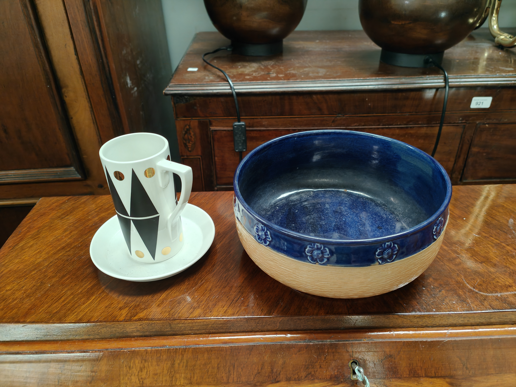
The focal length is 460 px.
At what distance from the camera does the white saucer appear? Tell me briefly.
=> 491 millimeters.
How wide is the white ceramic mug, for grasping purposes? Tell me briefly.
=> 84 millimeters or so.
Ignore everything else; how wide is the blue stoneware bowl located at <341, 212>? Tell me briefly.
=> My estimate is 252 millimeters.
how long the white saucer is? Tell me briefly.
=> 143 millimeters.
